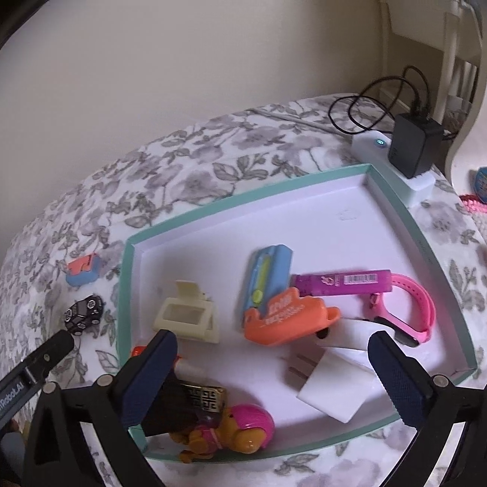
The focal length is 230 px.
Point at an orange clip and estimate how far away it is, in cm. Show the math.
Pixel: (289, 322)
Endpoints: (278, 294), (299, 338)
Apparent span = √((299 - 278)² + (338 - 294)²) = 49 px
Real span ≈ 3.3 cm
Distance from the camera = focal length × real span / apparent span = 230 × 3.3 / 49 = 15.5 cm
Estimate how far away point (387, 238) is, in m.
0.209
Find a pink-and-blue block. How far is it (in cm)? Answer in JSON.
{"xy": [82, 271], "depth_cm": 24.4}
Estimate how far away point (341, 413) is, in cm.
12.7
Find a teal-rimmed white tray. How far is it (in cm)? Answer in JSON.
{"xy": [424, 239], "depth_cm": 17.3}
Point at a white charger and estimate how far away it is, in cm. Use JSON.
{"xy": [336, 382], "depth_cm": 13.7}
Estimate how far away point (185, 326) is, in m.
0.171
